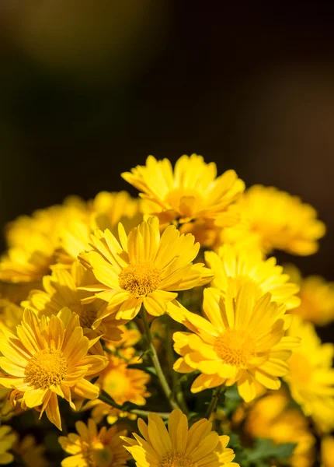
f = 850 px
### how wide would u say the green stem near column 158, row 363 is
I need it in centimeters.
0.3 cm.

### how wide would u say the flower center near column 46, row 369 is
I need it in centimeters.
1.7 cm.

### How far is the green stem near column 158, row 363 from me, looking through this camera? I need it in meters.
0.333 m.

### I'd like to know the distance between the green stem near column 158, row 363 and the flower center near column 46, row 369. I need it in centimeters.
4.4 cm.

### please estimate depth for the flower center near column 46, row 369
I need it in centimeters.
31.8 cm.

